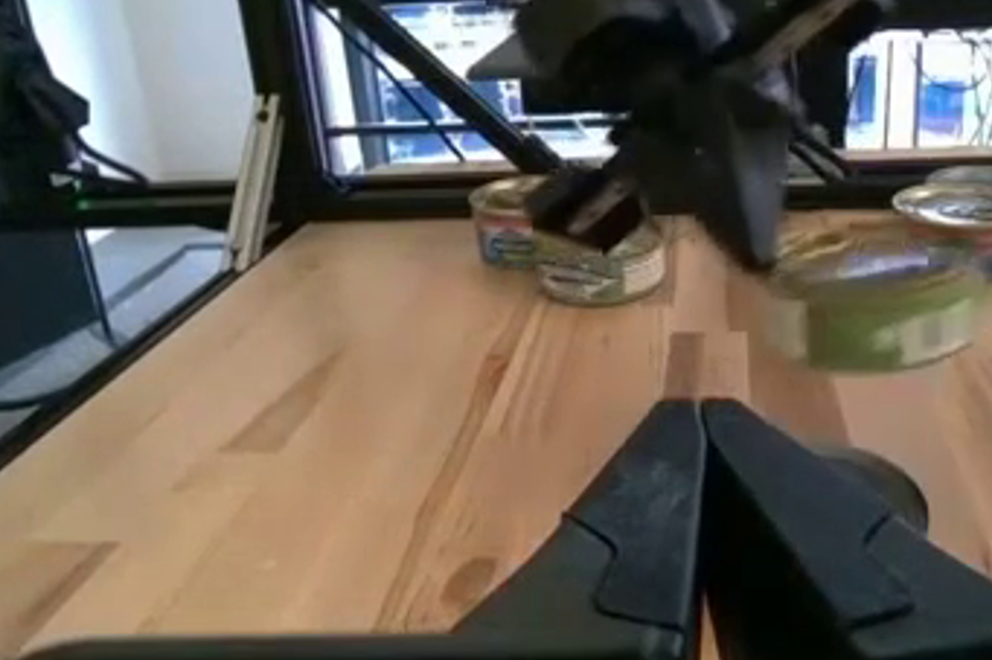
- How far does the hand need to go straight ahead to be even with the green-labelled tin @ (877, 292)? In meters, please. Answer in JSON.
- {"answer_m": 0.240}
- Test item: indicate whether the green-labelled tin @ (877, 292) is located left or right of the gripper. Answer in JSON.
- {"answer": "right"}
